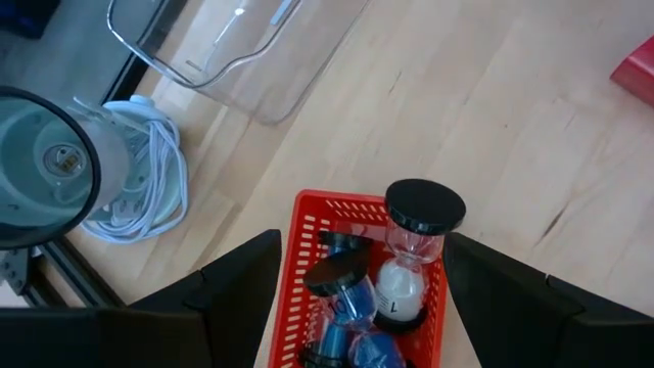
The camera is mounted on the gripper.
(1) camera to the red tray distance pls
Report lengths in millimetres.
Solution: 257 mm
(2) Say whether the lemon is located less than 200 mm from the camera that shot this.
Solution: not in the image
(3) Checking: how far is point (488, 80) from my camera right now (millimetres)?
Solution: 278 mm
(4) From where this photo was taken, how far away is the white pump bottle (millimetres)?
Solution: no white pump bottle visible
